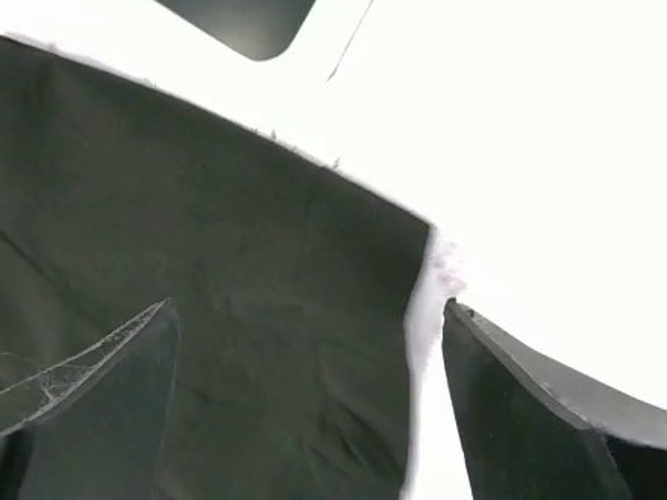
The surface at (x=531, y=184): less than 10 centimeters from camera?
[A] Yes
[B] No
Answer:
[B]
Which one is more distant from the lens: the surface at (x=610, y=31) or the surface at (x=361, y=143)?
[A] the surface at (x=610, y=31)
[B] the surface at (x=361, y=143)
Answer:
[B]
Could you work out the distance between the surface at (x=308, y=35) and the surface at (x=531, y=184)?
[A] 8.8 centimeters
[B] 4.3 centimeters
[C] 2.1 centimeters
Answer:
[A]
So is the surface at (x=502, y=144) further from the camera than 41 centimeters, would you say?
[A] No
[B] Yes
Answer:
[A]
How far from the camera would you say the surface at (x=111, y=493) is?
[A] 5.2 centimeters
[B] 10.0 centimeters
[C] 19.2 centimeters
Answer:
[B]
Checking: how far is the surface at (x=190, y=299) from my camera right now?
[A] 32.5 centimeters
[B] 22.5 centimeters
Answer:
[B]
Give the depth of the surface at (x=308, y=35) relative to the camera.
[A] 31.2 centimeters
[B] 50.1 centimeters
[C] 19.5 centimeters
[D] 12.2 centimeters
Answer:
[C]
